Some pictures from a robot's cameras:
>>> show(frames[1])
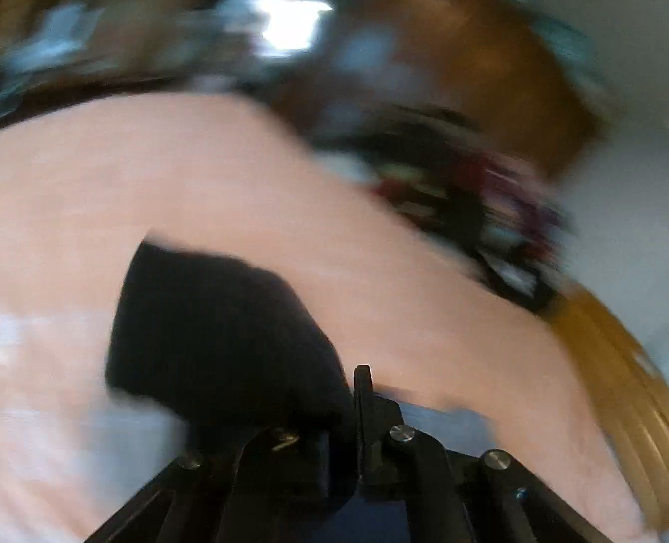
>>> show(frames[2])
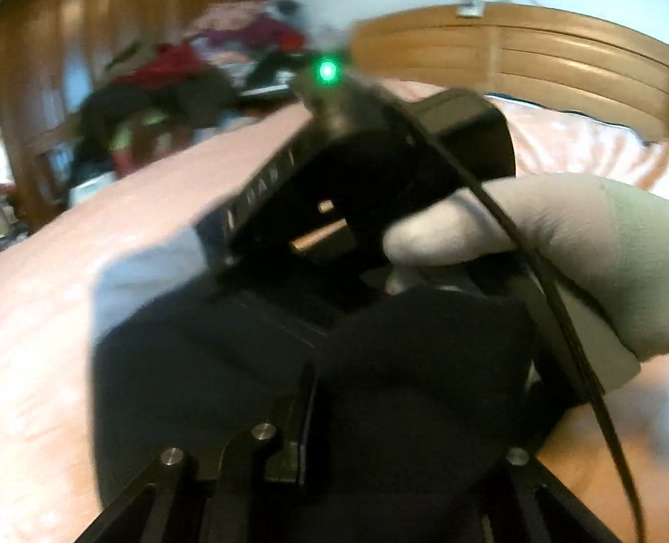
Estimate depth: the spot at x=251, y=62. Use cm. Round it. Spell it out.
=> one hundred eight centimetres
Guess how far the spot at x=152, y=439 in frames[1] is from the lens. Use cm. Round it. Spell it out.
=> fourteen centimetres
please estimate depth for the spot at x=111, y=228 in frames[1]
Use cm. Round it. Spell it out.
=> twenty-two centimetres
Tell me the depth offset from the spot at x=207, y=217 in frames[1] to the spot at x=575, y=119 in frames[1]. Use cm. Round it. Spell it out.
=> one hundred six centimetres
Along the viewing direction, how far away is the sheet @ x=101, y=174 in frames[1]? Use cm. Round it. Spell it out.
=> twenty-four centimetres
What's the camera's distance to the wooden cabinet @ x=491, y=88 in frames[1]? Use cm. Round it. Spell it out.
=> one hundred forty-three centimetres
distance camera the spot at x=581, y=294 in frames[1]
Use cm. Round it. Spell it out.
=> one hundred twenty-eight centimetres
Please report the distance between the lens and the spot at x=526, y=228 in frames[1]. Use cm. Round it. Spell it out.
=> one hundred forty centimetres
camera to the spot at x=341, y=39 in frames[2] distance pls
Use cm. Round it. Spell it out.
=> one hundred thirteen centimetres
